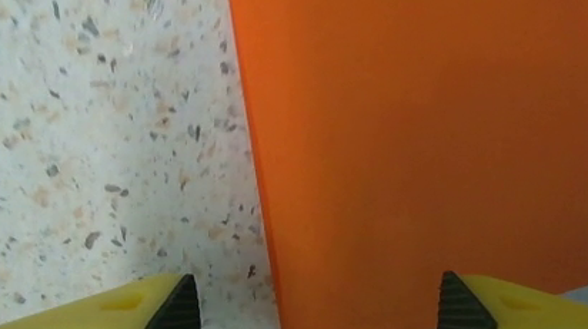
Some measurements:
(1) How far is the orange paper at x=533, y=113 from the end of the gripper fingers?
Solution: 8.6 cm
